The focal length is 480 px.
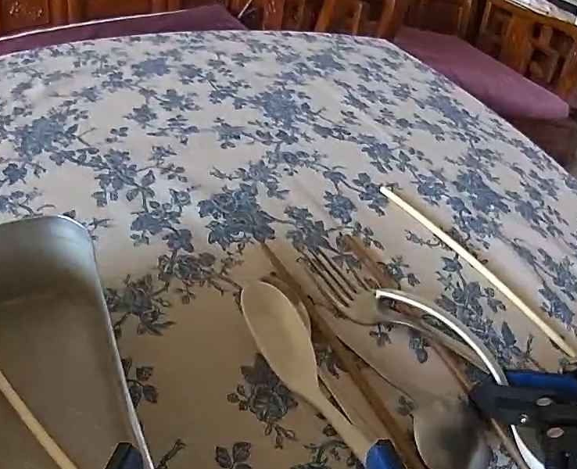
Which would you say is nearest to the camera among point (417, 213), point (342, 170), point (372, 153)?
point (417, 213)

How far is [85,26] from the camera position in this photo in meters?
1.040

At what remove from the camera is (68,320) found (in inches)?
9.19

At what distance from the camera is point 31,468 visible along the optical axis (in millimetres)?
168

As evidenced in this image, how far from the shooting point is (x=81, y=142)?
382 millimetres

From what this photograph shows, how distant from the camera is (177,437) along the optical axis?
196mm

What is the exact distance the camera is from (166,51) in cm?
58.5

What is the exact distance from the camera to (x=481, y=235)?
36.3cm

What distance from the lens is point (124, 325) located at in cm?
24.0

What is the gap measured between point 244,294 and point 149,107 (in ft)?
0.873

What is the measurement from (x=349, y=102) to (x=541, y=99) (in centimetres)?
85.3

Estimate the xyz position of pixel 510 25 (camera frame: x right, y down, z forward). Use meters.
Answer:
(0.706, -0.700, 1.328)

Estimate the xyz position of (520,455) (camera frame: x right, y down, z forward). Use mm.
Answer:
(126, 110, 215)

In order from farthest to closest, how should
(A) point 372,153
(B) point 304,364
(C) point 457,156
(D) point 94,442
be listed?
(C) point 457,156 → (A) point 372,153 → (B) point 304,364 → (D) point 94,442

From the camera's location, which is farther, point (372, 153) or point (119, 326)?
point (372, 153)

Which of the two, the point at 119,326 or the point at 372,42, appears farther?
the point at 372,42

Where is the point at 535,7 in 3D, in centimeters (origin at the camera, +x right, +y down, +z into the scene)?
(89.5, -87.5, 146.3)

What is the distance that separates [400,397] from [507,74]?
4.058 feet

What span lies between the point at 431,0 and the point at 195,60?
122.8 cm

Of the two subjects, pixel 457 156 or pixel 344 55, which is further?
pixel 344 55

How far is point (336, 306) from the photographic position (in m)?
0.271

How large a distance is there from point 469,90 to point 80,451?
1.058 metres

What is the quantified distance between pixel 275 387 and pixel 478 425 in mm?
108
